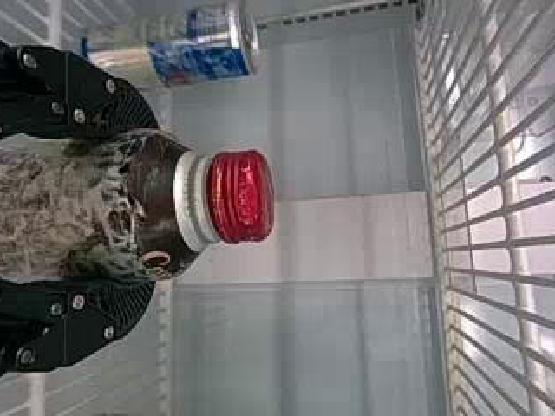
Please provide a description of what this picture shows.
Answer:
A black gripper holds a dark bottle with a red cap, with a blue and silver can lying nearby and white wire racks around a pale surface.
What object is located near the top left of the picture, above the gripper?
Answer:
A blue and silver can
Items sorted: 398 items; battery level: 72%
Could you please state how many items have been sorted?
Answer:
A total of 398 items have been sorted.
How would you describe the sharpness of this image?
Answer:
Somewhat soft and grainy
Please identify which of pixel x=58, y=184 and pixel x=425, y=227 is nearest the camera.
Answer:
Pixel x=58, y=184
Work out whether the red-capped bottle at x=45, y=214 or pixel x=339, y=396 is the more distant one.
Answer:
Pixel x=339, y=396
